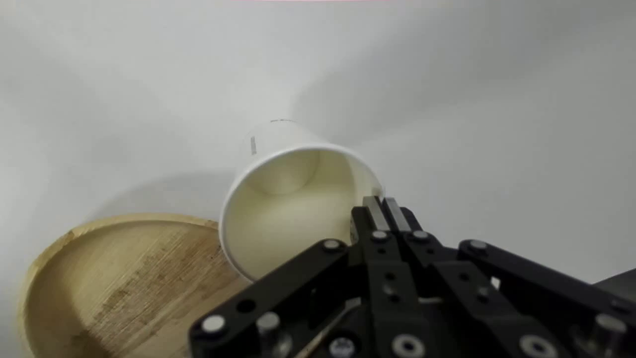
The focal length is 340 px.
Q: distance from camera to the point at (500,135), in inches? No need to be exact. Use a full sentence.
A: From the viewpoint of this photo, the point at (500,135) is 11 in away.
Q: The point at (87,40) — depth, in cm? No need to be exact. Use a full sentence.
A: Seen from the camera, the point at (87,40) lies at a depth of 21 cm.
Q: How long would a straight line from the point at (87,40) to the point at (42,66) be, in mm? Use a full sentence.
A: The point at (87,40) and the point at (42,66) sit about 34 mm from each other.
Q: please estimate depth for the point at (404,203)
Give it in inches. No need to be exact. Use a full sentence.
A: Relative to the camera, the point at (404,203) sits at a depth of 12 in.
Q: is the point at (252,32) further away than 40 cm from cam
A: Nope
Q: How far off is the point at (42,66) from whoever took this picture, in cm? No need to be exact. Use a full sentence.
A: Looking through the camera, the point at (42,66) is about 21 cm away.
